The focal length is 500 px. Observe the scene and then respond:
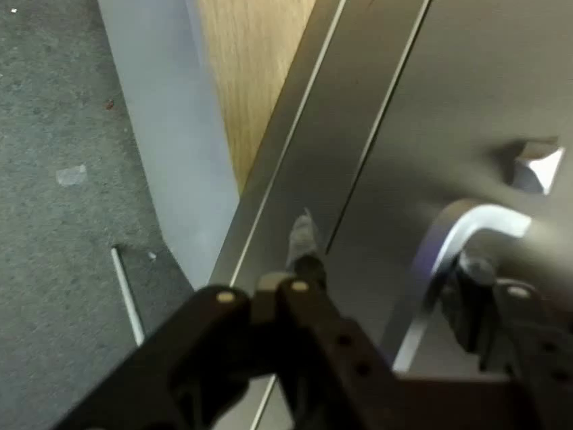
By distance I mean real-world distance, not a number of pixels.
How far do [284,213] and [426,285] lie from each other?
0.158 m

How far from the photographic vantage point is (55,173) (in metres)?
1.084

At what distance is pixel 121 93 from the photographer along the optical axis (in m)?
1.095

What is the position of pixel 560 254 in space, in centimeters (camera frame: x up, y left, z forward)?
(-1.1, -8.0, 14.6)

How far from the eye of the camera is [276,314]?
0.398 ft

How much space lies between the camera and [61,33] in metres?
1.013

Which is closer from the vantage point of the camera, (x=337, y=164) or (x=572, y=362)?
(x=572, y=362)

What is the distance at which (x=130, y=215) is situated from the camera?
46.22 inches

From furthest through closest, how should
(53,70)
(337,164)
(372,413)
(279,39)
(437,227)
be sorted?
1. (53,70)
2. (279,39)
3. (337,164)
4. (437,227)
5. (372,413)

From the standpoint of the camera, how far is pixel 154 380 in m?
0.090

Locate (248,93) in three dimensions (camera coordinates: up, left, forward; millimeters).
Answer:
(83, 26, 341)

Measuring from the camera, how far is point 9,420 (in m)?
1.201

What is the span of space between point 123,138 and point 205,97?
82.7 cm

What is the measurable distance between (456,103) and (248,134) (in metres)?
0.180

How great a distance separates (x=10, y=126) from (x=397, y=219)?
3.408 ft

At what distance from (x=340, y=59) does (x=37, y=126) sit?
94.5 cm

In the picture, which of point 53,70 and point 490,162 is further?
point 53,70

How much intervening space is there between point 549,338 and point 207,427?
7.5 centimetres

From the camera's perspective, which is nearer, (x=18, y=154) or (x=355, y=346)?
(x=355, y=346)

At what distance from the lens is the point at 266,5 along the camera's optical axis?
0.325 m

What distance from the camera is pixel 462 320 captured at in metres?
0.143

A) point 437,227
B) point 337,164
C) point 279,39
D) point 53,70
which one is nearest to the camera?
point 437,227

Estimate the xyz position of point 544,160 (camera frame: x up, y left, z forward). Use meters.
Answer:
(0.017, -0.078, 0.152)
